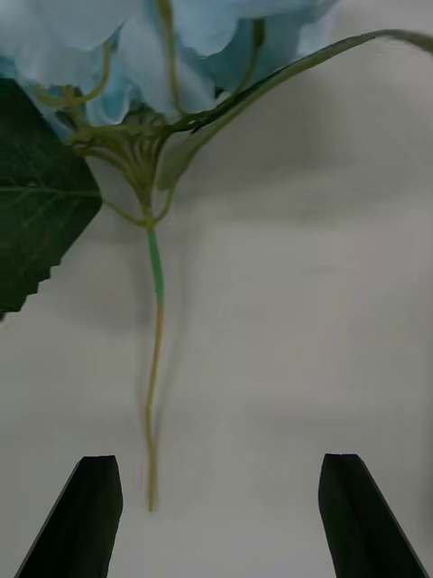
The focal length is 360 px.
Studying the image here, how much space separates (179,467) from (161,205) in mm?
151

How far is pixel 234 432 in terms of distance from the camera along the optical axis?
0.199 metres

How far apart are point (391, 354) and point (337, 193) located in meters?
0.086

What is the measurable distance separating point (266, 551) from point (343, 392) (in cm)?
12.3

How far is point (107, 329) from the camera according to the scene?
187 millimetres

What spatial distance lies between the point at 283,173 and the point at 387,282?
72mm

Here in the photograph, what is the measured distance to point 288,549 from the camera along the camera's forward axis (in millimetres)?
221

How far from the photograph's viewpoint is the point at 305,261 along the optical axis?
0.169 meters

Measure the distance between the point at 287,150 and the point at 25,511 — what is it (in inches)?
10.53

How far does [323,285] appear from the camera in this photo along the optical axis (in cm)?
17.2

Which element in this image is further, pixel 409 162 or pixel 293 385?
pixel 293 385

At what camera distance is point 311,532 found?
216 mm

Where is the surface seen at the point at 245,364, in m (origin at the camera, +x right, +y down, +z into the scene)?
(0.018, 0.039, 0.186)

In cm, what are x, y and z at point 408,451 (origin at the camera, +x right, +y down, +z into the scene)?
(10.9, 8.9, 19.4)

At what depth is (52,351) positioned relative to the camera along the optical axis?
193mm

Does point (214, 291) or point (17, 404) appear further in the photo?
point (17, 404)

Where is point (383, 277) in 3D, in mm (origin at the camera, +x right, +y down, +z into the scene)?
(82, -6, 168)

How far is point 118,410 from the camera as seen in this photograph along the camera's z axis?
0.201 metres

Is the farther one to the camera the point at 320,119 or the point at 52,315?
the point at 52,315

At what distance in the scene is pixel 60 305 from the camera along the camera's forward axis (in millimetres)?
185
